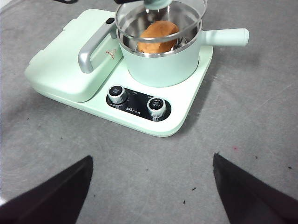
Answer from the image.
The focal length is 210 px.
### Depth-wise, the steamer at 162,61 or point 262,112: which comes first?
It looks like the steamer at 162,61 is nearer.

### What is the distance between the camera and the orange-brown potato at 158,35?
I'd estimate 37.0 cm.

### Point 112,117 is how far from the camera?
It's roughly 39.6 cm from the lens.

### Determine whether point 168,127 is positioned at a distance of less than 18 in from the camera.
yep

